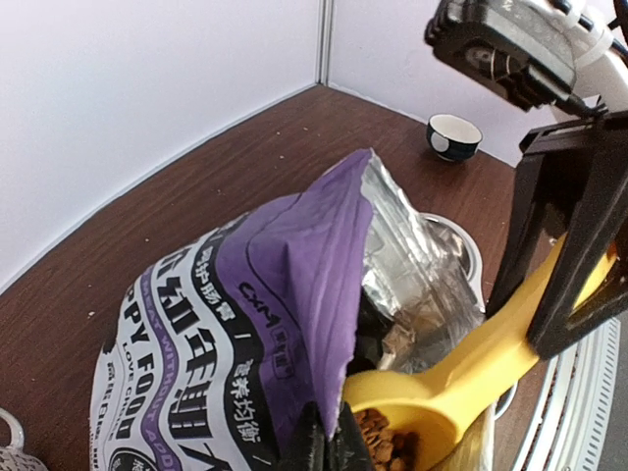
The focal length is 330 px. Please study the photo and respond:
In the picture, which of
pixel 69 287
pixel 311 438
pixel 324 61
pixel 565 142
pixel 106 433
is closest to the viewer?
pixel 311 438

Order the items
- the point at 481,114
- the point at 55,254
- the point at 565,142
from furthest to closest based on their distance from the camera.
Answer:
the point at 481,114 → the point at 55,254 → the point at 565,142

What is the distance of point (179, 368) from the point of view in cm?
14.4

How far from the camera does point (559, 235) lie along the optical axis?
0.436ft

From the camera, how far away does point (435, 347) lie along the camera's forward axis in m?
0.165

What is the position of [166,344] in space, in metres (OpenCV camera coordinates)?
(-0.082, 0.052, 0.154)

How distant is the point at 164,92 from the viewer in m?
0.507

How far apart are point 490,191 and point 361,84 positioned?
18.20 inches

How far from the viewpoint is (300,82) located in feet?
2.635

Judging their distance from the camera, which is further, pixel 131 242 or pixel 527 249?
pixel 131 242

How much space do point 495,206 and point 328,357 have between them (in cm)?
56.4

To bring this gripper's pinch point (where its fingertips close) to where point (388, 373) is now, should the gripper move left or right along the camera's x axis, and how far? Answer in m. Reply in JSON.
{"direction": "right", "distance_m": 0.025}

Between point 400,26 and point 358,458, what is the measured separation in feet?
2.717

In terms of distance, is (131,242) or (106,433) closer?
(106,433)

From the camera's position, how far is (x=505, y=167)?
0.632m

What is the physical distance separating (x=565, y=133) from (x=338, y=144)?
538 mm

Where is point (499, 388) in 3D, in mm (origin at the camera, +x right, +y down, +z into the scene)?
(66, 53, 103)

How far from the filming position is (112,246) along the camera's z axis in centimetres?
43.6

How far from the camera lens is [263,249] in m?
0.132

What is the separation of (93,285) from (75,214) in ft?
0.557

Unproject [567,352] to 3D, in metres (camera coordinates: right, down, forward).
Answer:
(0.346, 0.151, 0.360)

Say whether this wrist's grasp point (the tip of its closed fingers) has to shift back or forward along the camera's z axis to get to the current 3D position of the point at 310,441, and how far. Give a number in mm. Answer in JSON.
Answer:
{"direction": "back", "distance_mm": 23}

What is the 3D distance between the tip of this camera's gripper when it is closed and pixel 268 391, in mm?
32

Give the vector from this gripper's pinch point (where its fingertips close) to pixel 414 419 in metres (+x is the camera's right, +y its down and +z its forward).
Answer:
(0.035, 0.014, 0.020)

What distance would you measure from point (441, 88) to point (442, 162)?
224mm

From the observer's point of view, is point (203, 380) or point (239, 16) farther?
point (239, 16)

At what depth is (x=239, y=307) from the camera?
0.137 meters
